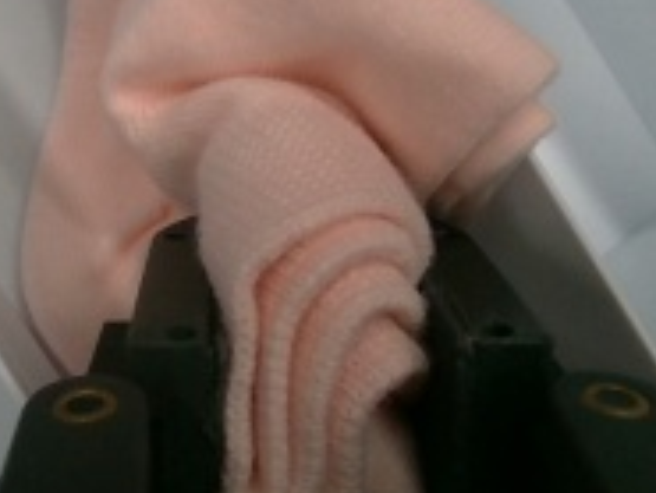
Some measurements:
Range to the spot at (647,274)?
about 13.1 cm
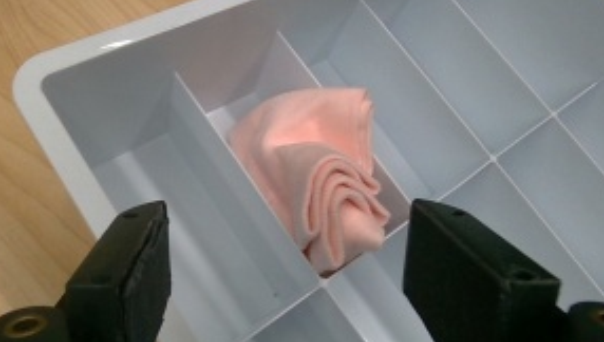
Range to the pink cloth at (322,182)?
about 17.9 cm
